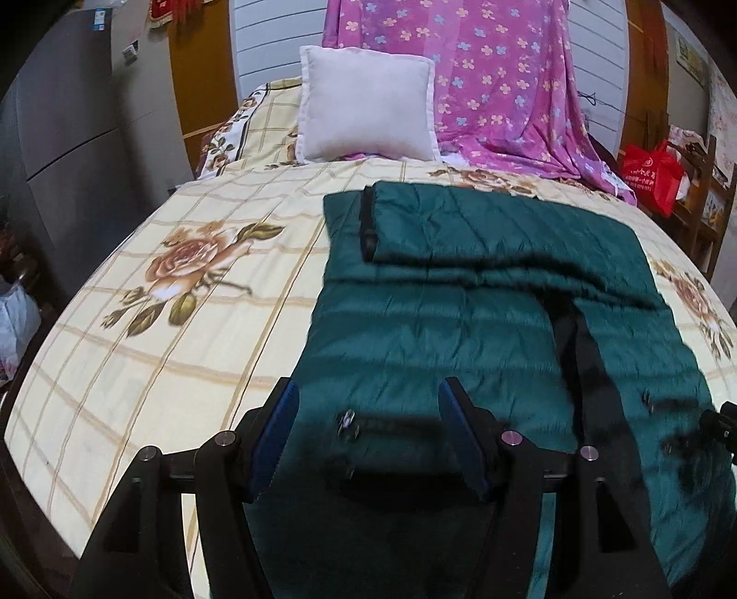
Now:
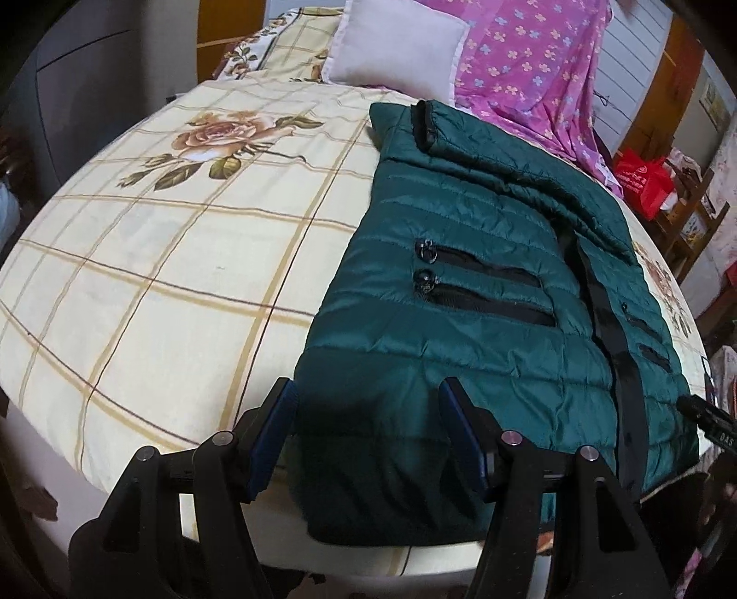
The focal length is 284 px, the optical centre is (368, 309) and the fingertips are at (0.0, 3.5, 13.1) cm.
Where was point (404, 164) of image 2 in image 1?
[346, 285]
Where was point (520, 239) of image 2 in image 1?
[491, 362]
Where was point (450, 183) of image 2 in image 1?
[401, 299]
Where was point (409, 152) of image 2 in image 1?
[350, 268]
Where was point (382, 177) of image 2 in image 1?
[317, 315]
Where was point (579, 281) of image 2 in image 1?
[573, 400]
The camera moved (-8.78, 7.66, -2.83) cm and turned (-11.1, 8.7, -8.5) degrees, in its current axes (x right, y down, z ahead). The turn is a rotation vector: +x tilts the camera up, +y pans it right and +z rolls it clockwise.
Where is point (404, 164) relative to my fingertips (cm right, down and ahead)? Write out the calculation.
Same point in image 1: (346, 285)
Lens distortion: large, but it has little effect on this depth
Without the rotation = (346, 285) rotated by (11.1, -8.7, 8.5) degrees = (308, 220)
Shift in x = 308 - 404 = -96 px
Pixels from centre = 308 - 368 = -60 px
Depth = (focal length · move right - pixels from centre · move ahead) / shift = (284 · (-8.78) - (-60) · (-2.83)) / (-96) = (-2493.52 - 169.8) / (-96) = -2663.32 / (-96) = 27.7 cm
Right of the camera ≈ 3.9 cm
Down from the camera ≈ -15.7 cm
Offset = (right, down, depth) - fingertips = (3.9, -15.7, 27.7) - (0.0, 3.5, 13.1) = (3.9, -19.2, 14.6) cm
Between the fingers? no
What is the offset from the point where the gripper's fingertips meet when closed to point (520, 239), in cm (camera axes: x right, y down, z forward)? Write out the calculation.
Same point in image 1: (491, 362)
Lens distortion: too large to triangulate
Estimated depth ≈ 23.4 cm
Right of the camera ≈ 14.3 cm
Down from the camera ≈ -6.6 cm
Offset = (right, down, depth) - fingertips = (14.3, -6.6, 23.4) - (0.0, 3.5, 13.1) = (14.3, -10.1, 10.3) cm
Between the fingers? no
